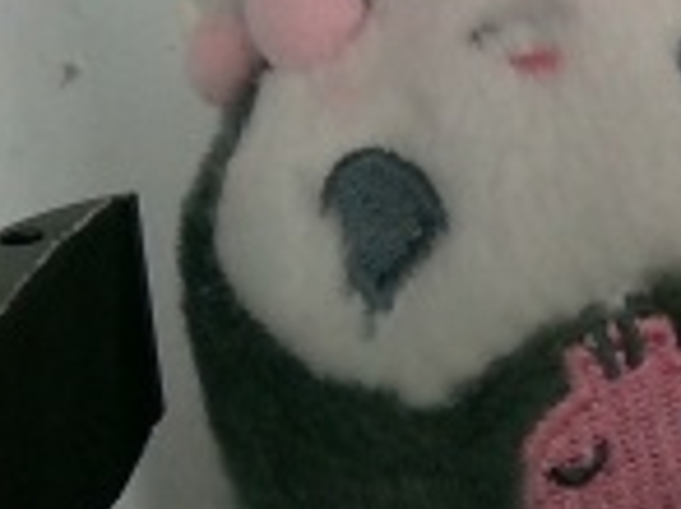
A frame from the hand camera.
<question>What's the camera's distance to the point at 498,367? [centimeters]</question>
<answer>6.6</answer>
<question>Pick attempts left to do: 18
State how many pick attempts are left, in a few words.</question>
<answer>18 pick attempts</answer>
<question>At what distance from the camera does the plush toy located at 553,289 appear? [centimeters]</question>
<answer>6.5</answer>
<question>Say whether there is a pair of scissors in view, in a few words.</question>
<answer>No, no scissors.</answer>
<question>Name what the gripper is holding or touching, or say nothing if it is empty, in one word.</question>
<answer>Nothing</answer>
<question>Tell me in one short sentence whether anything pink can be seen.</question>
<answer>Yes, there is something pink in view.</answer>
